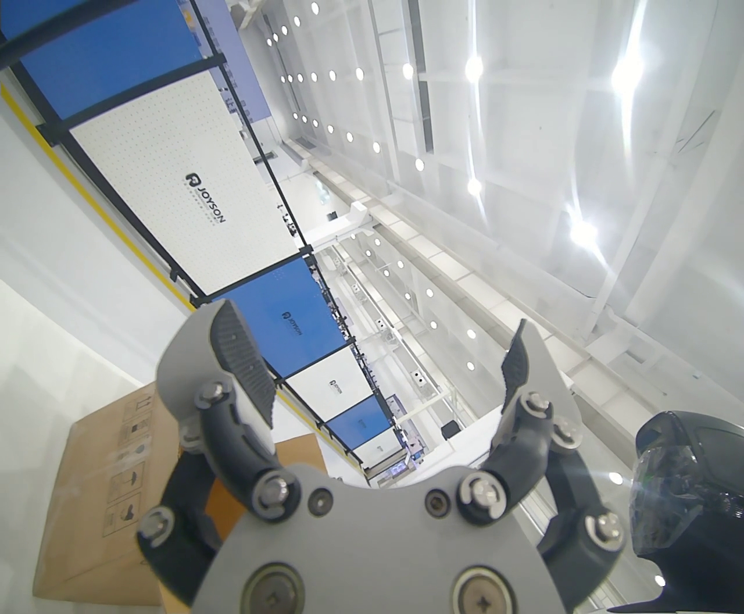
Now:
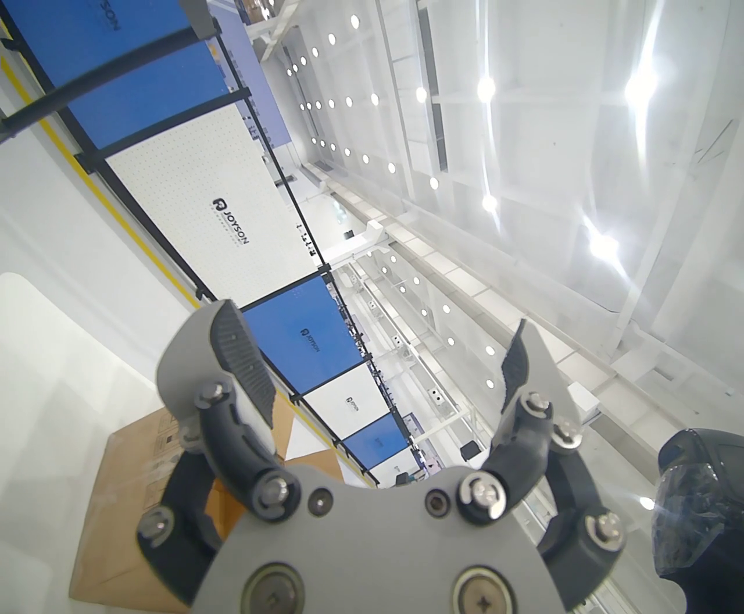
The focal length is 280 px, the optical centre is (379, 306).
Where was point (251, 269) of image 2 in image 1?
[229, 250]
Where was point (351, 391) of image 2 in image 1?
[335, 374]
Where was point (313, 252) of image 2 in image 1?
[294, 233]
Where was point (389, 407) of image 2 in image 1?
[372, 389]
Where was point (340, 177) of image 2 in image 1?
[323, 156]
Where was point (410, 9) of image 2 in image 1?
out of view
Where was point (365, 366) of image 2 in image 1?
[348, 349]
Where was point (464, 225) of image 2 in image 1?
[449, 209]
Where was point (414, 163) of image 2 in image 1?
[399, 143]
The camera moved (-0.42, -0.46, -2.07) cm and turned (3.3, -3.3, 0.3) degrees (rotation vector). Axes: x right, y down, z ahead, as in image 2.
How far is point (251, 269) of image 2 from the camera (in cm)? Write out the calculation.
Match in image 1: (229, 250)
Lens distortion: small
Corrected for the turn = (229, 250) rotated by (-3.3, 3.3, -0.3) degrees = (250, 269)
Parallax in x = 250 − 251 = -1 px, too small to triangulate
Depth ≈ 248.9 cm
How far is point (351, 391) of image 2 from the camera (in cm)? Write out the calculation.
Match in image 1: (335, 374)
Lens distortion: small
Corrected for the turn = (335, 374) rotated by (-3.3, 3.3, -0.3) degrees = (351, 391)
Parallax in x = 351 − 351 = 0 px, too small to triangulate
Depth ≈ 388.2 cm
